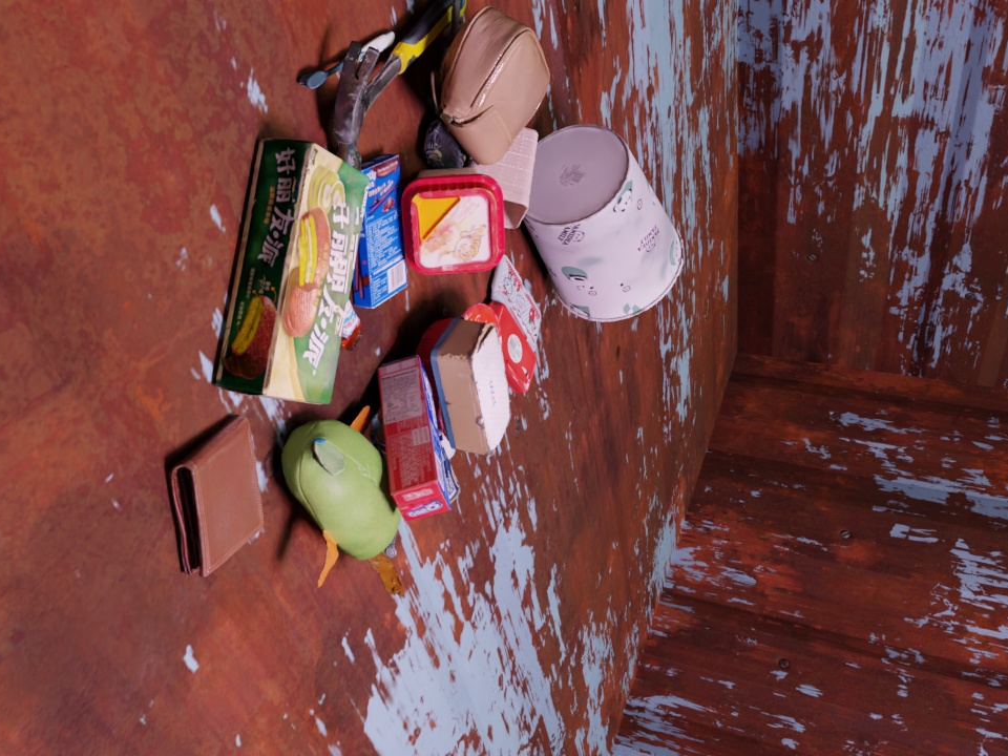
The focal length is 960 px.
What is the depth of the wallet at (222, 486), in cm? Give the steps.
Edge pixels: (243, 416), (186, 573)
Actual size: about 15.7 cm
Size in the image = sqrt((243 - 186)^2 + (573 - 416)^2) = 167 px
Distance from the camera = focal length * actual size / size in the image = 960 * 15.7 / 167 = 90.3 cm
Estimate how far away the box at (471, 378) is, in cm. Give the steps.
Edge pixels: (459, 318), (485, 454)
Actual size: about 17.3 cm
Size in the image = sqrt((485 - 459)^2 + (454 - 318)^2) = 138 px
Distance from the camera = focal length * actual size / size in the image = 960 * 17.3 / 138 = 120.3 cm
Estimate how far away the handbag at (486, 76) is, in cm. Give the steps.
Edge pixels: (529, 28), (461, 147)
Actual size: about 16.3 cm
Size in the image = sqrt((529 - 461)^2 + (147 - 28)^2) = 137 px
Distance from the camera = focal length * actual size / size in the image = 960 * 16.3 / 137 = 114.2 cm
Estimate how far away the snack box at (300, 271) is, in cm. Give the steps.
Edge pixels: (315, 143), (268, 397)
Actual size: about 24.7 cm
Size in the image = sqrt((315 - 268)^2 + (397 - 143)^2) = 258 px
Distance from the camera = focal length * actual size / size in the image = 960 * 24.7 / 258 = 91.9 cm
